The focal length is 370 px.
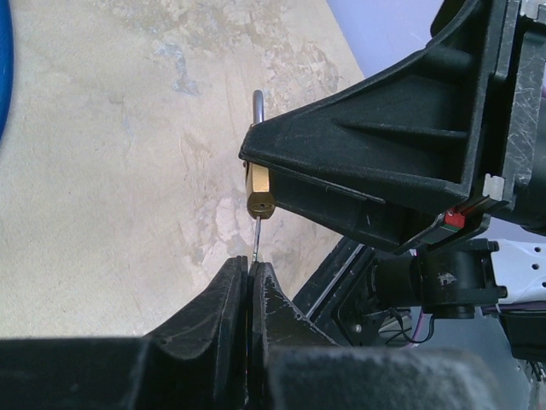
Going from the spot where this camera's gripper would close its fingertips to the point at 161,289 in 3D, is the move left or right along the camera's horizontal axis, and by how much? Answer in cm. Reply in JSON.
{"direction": "left", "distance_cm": 8.3}

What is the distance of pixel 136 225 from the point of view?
30.0cm

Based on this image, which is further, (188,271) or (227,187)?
(227,187)

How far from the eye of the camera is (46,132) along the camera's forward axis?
27.0 centimetres

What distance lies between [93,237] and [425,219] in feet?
0.77

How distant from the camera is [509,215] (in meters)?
0.16

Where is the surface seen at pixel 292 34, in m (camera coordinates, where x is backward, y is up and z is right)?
(-0.509, 0.236, 0.026)

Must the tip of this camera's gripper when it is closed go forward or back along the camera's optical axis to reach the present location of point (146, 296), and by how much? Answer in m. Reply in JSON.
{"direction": "forward", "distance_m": 0.144}

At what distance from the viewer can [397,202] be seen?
13.7 cm

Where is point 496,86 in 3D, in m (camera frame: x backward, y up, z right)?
(-0.137, 0.044, 0.084)

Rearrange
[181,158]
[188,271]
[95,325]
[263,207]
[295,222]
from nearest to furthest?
[263,207] < [95,325] < [188,271] < [181,158] < [295,222]

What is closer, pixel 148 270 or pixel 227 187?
pixel 148 270

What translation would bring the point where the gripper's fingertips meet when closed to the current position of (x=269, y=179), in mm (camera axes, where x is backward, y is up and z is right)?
(-1, 36, 8)

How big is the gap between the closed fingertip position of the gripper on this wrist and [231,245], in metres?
0.21

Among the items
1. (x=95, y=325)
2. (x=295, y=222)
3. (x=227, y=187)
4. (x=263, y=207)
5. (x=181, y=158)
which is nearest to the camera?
(x=263, y=207)

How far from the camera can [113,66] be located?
0.32 m

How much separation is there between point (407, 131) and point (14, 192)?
0.832 ft

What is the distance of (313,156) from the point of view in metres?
0.14

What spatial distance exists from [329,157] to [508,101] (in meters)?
0.07

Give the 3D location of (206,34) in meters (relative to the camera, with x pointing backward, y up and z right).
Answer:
(-0.401, 0.186, -0.073)

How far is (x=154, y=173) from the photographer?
32.1 cm

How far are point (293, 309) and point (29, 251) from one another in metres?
0.23

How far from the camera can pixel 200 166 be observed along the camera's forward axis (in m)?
0.36

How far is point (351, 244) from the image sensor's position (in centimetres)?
48.3

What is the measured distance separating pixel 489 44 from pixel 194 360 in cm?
15.2

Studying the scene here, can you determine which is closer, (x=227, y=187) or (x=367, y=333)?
(x=227, y=187)

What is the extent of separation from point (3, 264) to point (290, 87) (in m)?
0.37
